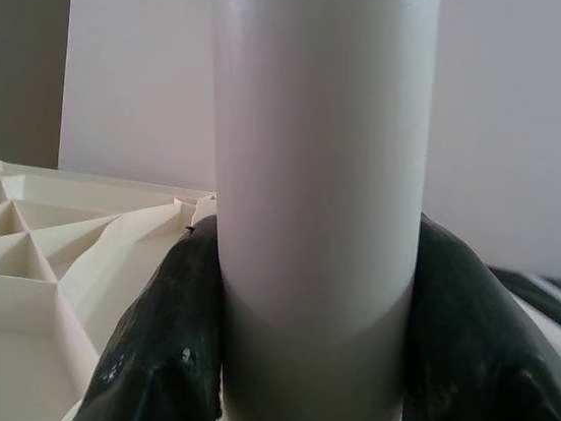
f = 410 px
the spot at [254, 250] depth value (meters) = 0.062
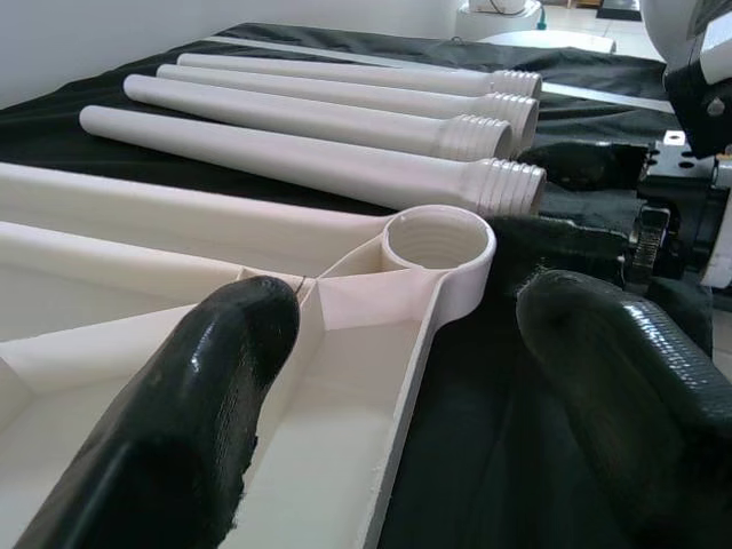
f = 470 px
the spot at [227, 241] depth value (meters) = 0.267
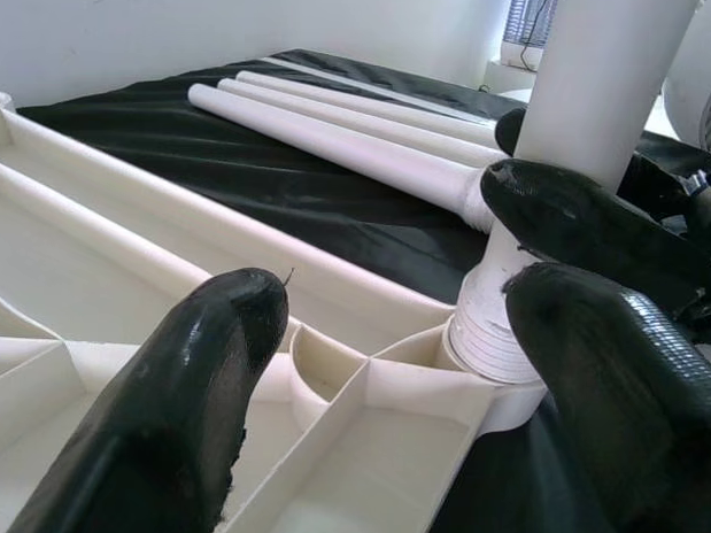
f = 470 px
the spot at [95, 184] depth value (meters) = 0.334
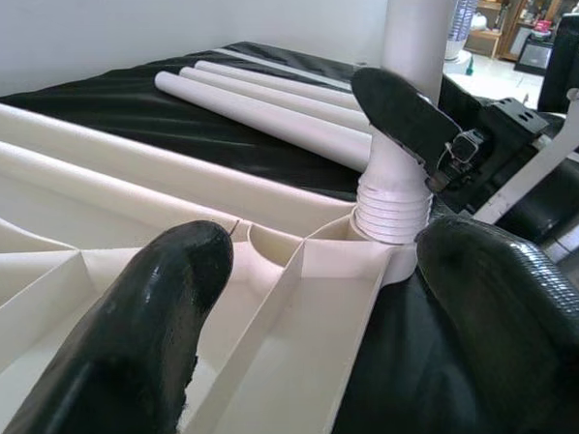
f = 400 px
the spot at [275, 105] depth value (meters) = 0.449
